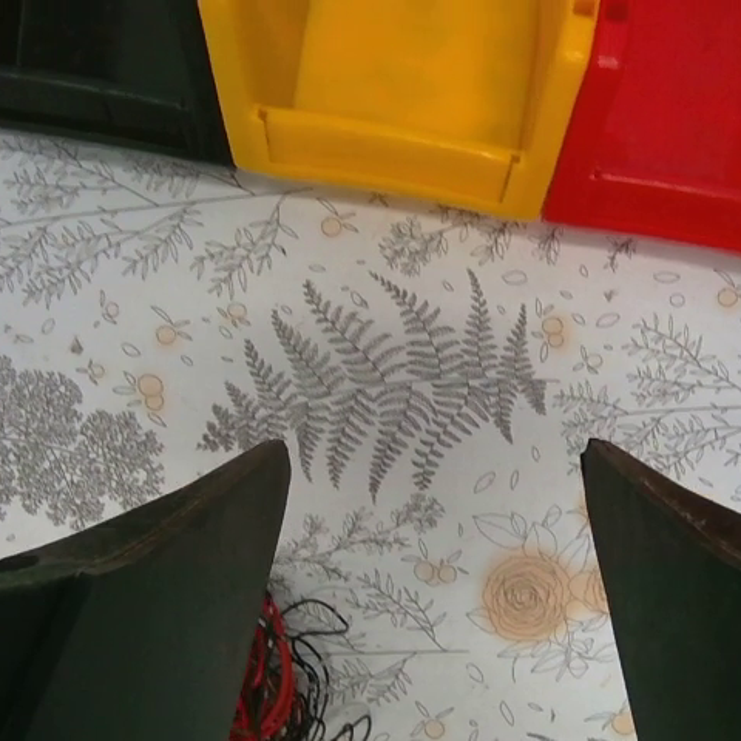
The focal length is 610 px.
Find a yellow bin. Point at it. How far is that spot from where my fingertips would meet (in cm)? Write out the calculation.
Where the fingertips would meet: pixel (434, 455), depth ~ 14.9 cm
Yellow bin: pixel (428, 99), depth ~ 25.9 cm
Ahead = object depth - fingertip depth = 25.9 - 14.9 = 11.0 cm
Right of the fingertips ~ -0.4 cm
Down from the fingertips ~ -13.8 cm
Straight-line distance = sqrt(ahead**2 + right**2 + down**2) = sqrt(11.0**2 + (-0.4)**2 + (-13.8)**2) = 17.7 cm
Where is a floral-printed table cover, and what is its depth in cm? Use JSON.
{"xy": [156, 315], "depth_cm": 26.8}
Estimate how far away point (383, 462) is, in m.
0.273
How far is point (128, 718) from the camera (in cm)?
7.7
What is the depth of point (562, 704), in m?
0.282
